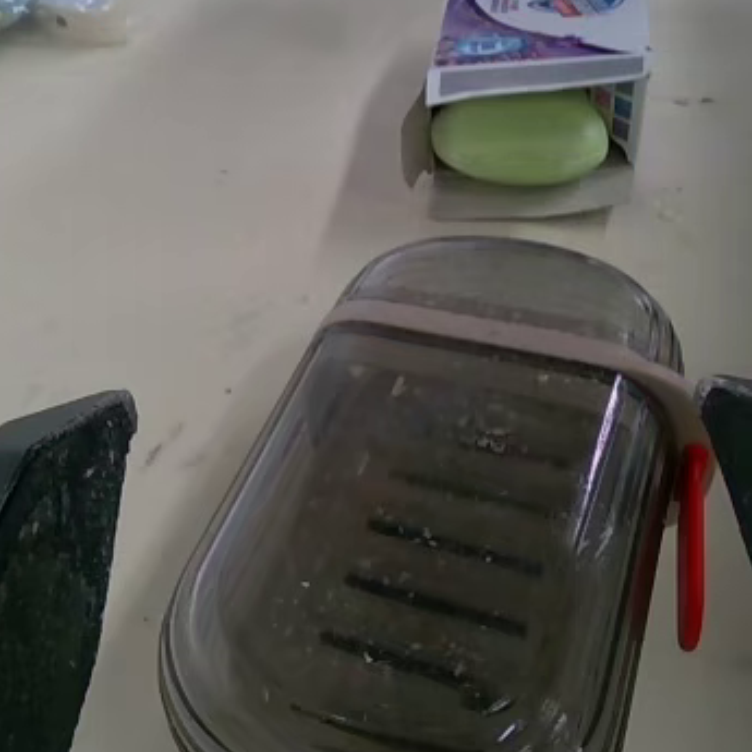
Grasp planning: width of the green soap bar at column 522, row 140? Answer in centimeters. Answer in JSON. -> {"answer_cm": 2.4}
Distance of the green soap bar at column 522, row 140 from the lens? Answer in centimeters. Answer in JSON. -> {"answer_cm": 23.1}
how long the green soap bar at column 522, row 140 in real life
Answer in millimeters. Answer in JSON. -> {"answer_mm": 48}
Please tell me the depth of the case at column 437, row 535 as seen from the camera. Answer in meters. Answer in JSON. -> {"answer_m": 0.118}
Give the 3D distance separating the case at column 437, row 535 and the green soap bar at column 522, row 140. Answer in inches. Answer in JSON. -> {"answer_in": 5.6}
